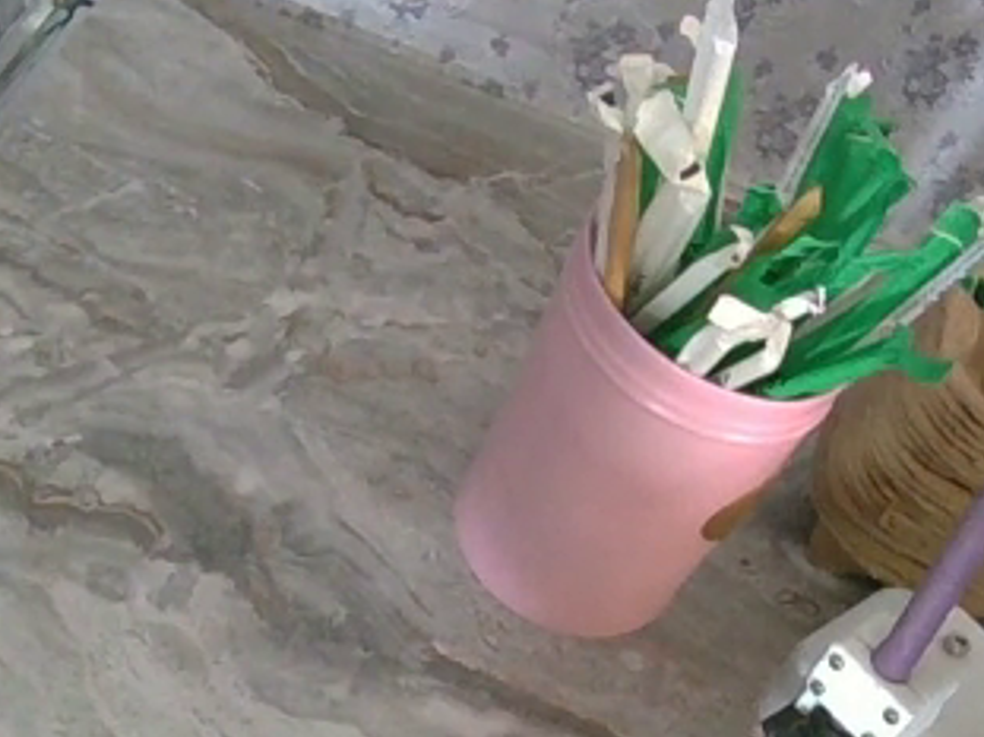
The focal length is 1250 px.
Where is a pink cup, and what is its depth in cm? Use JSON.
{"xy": [621, 466], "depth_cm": 43.7}
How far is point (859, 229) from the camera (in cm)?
42.8
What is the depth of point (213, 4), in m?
0.704
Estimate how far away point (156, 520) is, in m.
0.499
